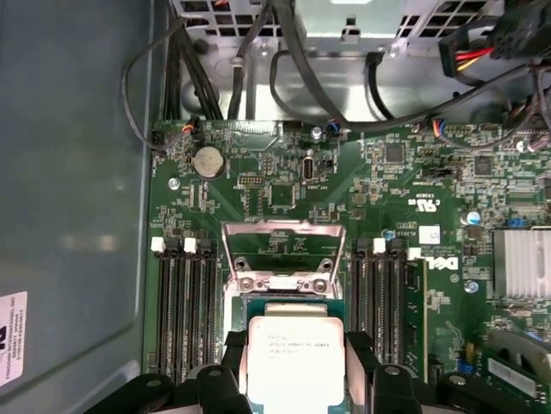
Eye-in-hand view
Input: I'd like to know the width of the coin battery @ x=207, y=160. [m] Number only.
Output: 0.023
Input: Q: distance between the finned heatsink @ x=527, y=264 and the cpu cover @ x=280, y=238? [m] Number only.
Output: 0.154
